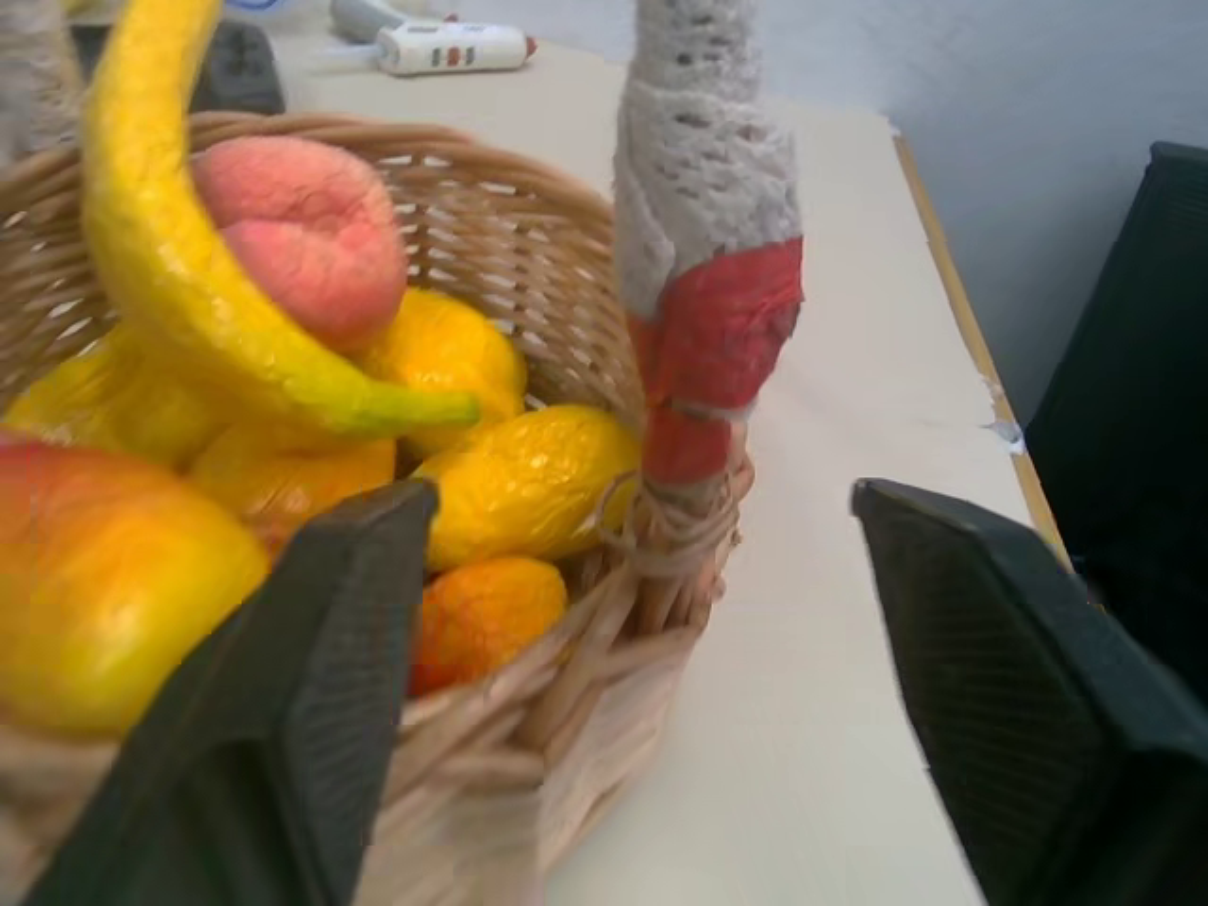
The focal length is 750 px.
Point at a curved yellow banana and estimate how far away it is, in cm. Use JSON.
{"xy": [180, 265], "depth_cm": 15.3}
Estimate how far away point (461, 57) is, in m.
0.554
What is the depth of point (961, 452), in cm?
33.0
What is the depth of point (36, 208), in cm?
21.5
